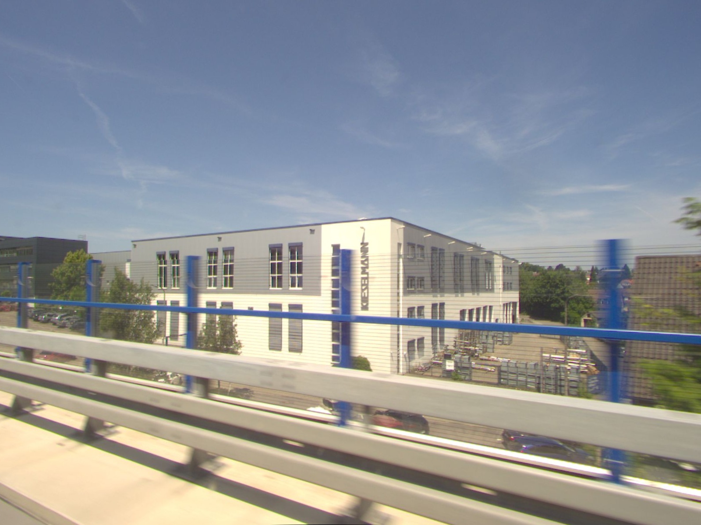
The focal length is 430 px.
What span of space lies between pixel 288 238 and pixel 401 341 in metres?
17.5

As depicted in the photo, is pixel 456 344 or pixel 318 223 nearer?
pixel 318 223

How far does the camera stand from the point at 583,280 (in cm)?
296

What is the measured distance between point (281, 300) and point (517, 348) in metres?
40.4

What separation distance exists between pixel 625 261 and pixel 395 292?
42.9m

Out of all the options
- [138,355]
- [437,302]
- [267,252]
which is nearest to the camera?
[138,355]

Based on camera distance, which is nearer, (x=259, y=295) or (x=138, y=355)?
(x=138, y=355)

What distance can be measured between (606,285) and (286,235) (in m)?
49.7

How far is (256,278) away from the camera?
176 ft

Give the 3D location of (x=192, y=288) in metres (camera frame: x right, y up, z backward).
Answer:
(-1.77, -0.28, -4.70)

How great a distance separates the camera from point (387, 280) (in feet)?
147

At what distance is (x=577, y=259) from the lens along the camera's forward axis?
3003 millimetres

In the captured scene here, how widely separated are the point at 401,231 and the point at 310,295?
12.5 m

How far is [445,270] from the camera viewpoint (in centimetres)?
6047

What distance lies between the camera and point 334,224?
158ft

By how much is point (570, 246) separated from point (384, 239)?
42.2 metres

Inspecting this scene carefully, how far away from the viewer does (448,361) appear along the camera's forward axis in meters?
45.5

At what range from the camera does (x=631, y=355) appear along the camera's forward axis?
60.9 feet

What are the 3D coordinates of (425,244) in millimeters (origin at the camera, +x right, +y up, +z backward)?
(9196, 2097, -53895)

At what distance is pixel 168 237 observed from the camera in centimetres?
6261

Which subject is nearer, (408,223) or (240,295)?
(408,223)

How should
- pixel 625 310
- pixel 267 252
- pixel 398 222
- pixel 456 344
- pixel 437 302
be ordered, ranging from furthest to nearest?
pixel 456 344, pixel 437 302, pixel 267 252, pixel 398 222, pixel 625 310

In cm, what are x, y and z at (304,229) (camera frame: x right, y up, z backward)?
(-539, 379, -5019)
